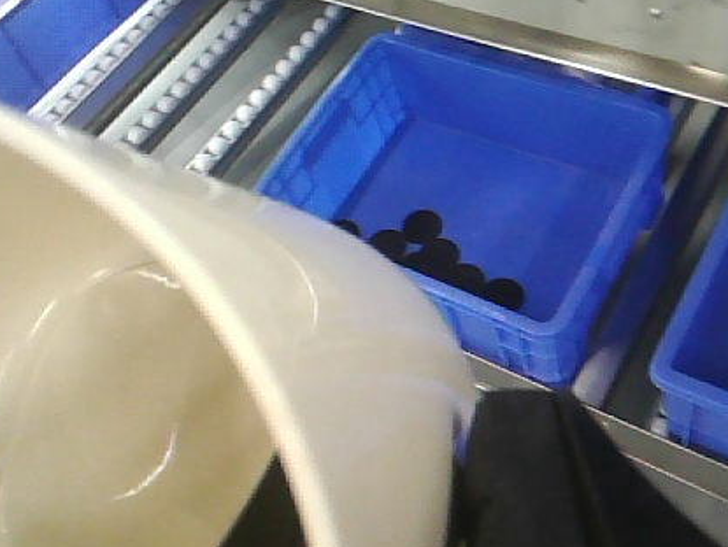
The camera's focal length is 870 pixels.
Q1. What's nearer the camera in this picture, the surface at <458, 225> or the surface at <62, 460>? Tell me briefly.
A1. That's the surface at <62, 460>.

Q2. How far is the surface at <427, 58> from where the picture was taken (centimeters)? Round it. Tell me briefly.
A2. 106 cm or so.

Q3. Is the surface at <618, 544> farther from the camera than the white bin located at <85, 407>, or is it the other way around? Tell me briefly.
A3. The white bin located at <85, 407> is deeper.

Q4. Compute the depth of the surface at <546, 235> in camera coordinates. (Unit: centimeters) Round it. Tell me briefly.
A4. Looks like 109 cm.

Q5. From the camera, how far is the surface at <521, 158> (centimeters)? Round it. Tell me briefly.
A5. Close to 115 cm.

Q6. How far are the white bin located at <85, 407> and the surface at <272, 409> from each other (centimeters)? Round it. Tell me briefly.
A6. Looks like 10 cm.

